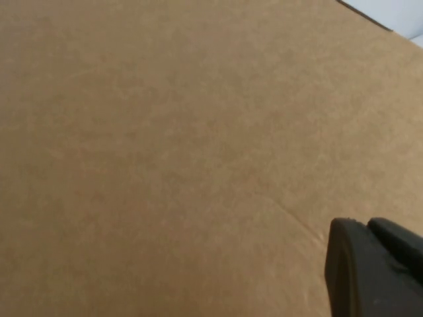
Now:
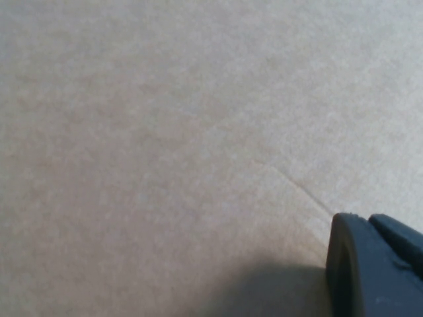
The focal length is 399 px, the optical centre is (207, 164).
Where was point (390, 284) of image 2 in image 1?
on the gripper
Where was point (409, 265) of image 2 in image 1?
on the gripper
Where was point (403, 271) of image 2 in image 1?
on the gripper
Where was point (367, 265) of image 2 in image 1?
on the gripper
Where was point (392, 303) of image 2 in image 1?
on the gripper
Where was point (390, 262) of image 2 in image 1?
on the gripper
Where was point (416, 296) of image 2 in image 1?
on the gripper
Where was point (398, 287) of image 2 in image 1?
on the gripper
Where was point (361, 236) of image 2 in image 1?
on the gripper
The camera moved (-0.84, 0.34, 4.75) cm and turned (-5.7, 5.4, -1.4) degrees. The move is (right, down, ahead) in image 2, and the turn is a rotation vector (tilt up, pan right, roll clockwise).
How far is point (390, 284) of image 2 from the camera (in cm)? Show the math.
In image 1: it moves with the camera, so can't triangulate
Depth ≈ 8.2 cm
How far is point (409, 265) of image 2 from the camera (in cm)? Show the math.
In image 1: it moves with the camera, so can't triangulate
Depth ≈ 9.0 cm
